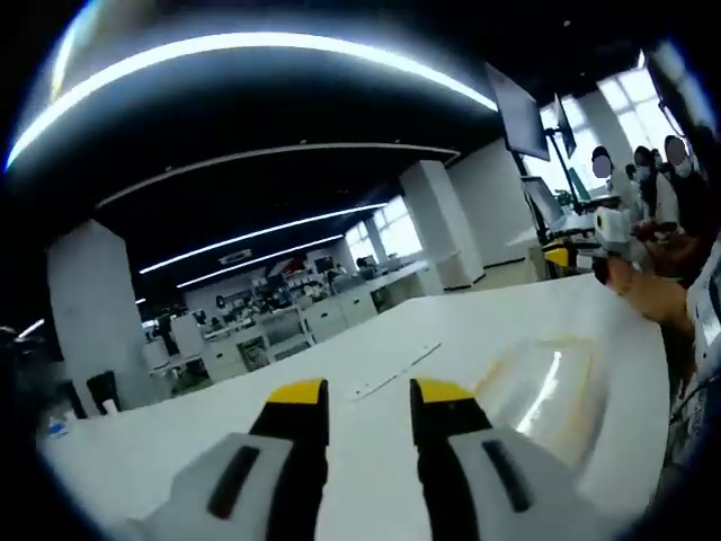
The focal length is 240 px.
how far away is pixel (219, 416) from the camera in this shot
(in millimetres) 500 millimetres
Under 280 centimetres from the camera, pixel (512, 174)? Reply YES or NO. NO
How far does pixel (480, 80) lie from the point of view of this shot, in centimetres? 221 centimetres
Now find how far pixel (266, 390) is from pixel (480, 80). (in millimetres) 3875 millimetres
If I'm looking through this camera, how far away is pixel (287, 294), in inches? 205 inches
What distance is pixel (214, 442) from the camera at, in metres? 0.36 metres
